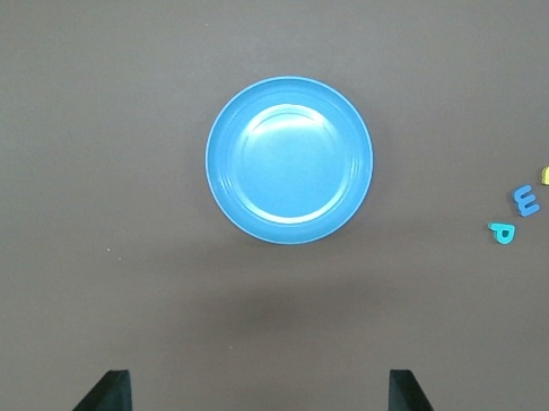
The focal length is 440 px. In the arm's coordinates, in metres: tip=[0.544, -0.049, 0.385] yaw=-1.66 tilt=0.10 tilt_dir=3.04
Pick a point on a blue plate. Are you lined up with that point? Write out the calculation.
Blue plate: at (289, 154)
Going straight down, the gripper lands at: (281, 208)
Gap right in the image ≈ 0.012 m
Gap up in the image ≈ 0.065 m
Image right, in the arm's axes = (cos(yaw), sin(yaw)) = (cos(-1.66), sin(-1.66)) = (-0.089, -0.996)
Image up, in the arm's axes = (-sin(yaw), cos(yaw)) = (0.996, -0.089)
Move = gap right * image right + gap up * image up = 0.012 * (-0.089, -0.996) + 0.065 * (0.996, -0.089) = (0.064, -0.018) m
New position = tip + move = (0.544, -0.049) + (0.064, -0.018) = (0.608, -0.067) m
Distance to move = sqrt(0.064^2 + (-0.018)^2) = 0.066 m
Lined up (within 0.02 m)? 0.066 >= 0.02, so no
